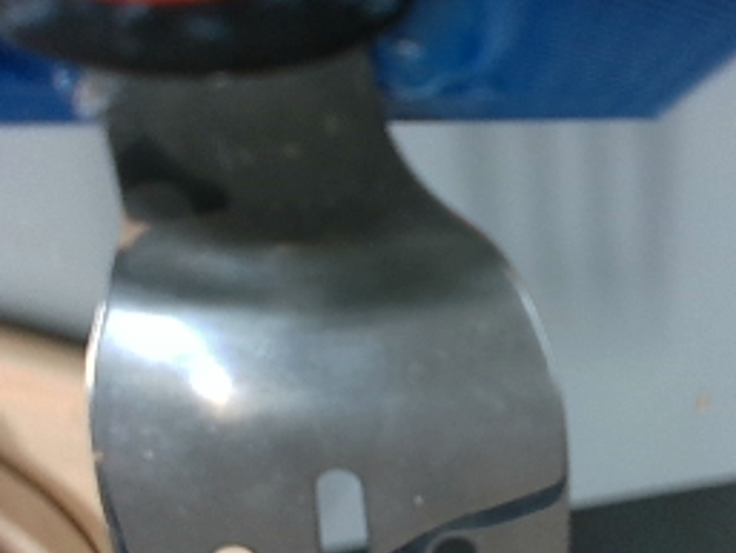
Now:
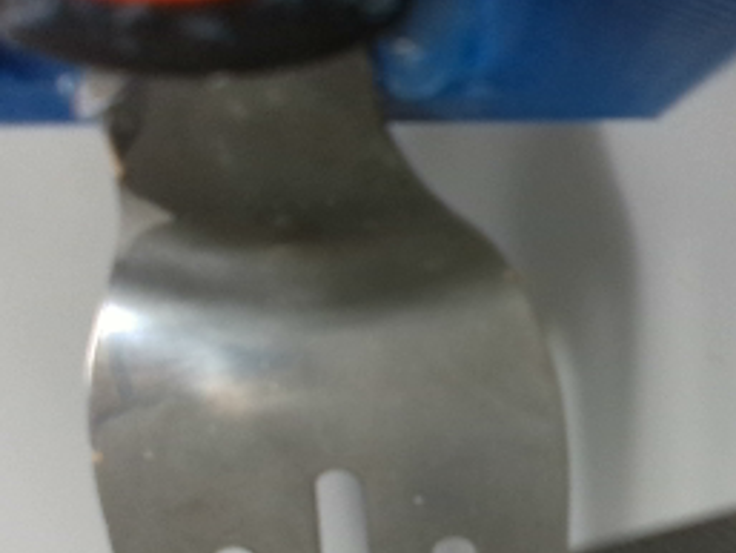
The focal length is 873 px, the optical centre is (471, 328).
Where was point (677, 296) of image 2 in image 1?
out of view
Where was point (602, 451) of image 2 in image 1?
[724, 450]
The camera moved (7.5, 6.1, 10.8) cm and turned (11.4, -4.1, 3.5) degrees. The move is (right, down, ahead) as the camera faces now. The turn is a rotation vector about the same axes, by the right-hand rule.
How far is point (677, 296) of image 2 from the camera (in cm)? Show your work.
Match in image 1: out of view, so can't triangulate
Depth by eye ~ 11.6 cm
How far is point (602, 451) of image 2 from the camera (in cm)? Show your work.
Match in image 1: (724, 450)
Lens distortion: small
Corrected for the turn = (724, 450) rotated by (-11.4, 4.1, -3.5) degrees = (821, 621)
Shift in x = 821 - 602 = 219 px
Pixels from centre = 821 - 471 = 350 px
Depth = (focal length * move right - pixels from centre * move ahead) / shift = (873 * 7.5 - 350 * 10.8) / 219 = (6547.5 - 3780) / 219 = 2767.5 / 219 = 12.6 cm
